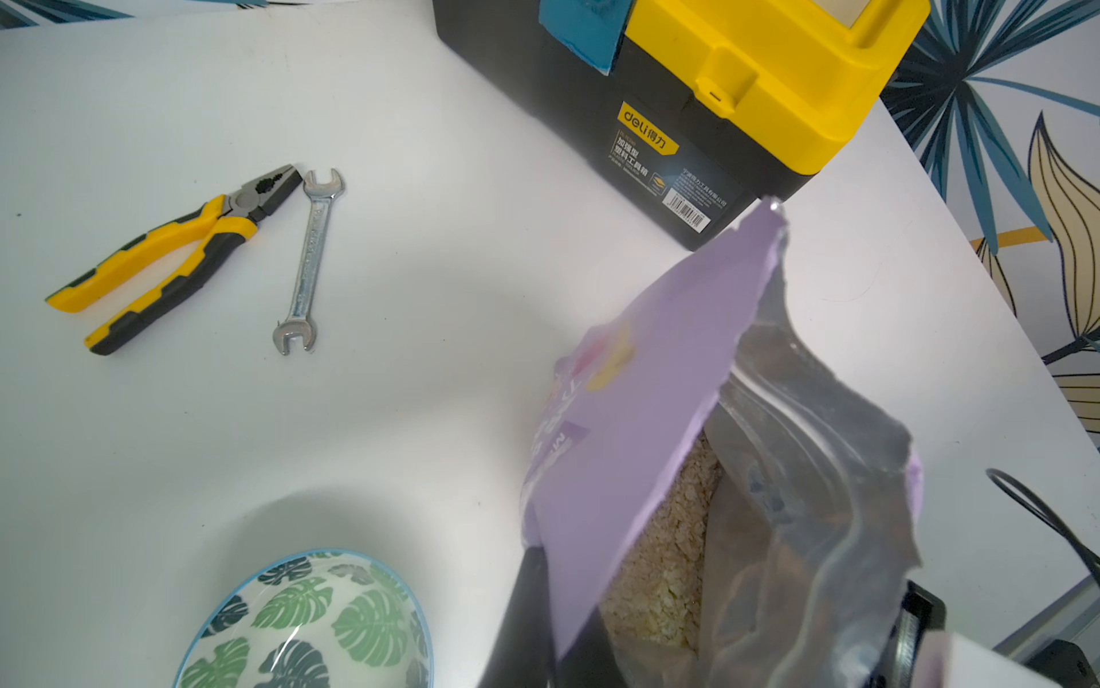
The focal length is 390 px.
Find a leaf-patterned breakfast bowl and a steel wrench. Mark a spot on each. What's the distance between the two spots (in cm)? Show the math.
Leaf-patterned breakfast bowl: pixel (322, 622), depth ≈ 23.5 cm
Steel wrench: pixel (295, 325), depth ≈ 28.5 cm
Offset in the image plane ≈ 17.9 cm
Depth offset = 28.5 − 23.5 = 5.0 cm
Straight-line distance = √(offset in the image plane² + depth offset²) = √(17.9² + 5.0²) = 18.6 cm
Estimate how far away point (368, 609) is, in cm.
24.0
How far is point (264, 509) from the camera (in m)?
0.26
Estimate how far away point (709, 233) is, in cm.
33.2
